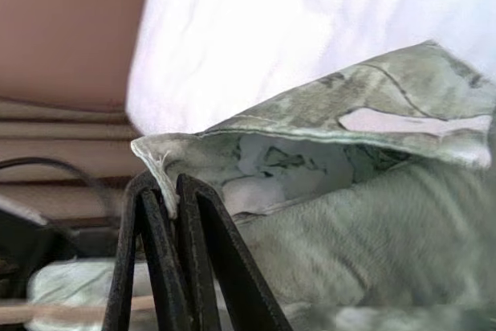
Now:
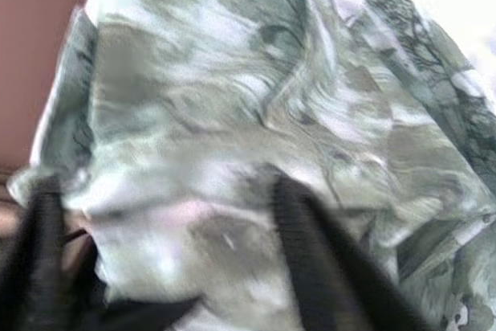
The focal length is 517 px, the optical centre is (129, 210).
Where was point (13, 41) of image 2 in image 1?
out of view
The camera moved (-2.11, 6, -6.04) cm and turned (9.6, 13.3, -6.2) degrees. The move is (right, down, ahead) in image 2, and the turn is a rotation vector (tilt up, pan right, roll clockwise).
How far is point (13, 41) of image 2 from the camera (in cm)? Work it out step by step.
Match in image 1: out of view, so can't triangulate
Depth by eye ≈ 160.3 cm
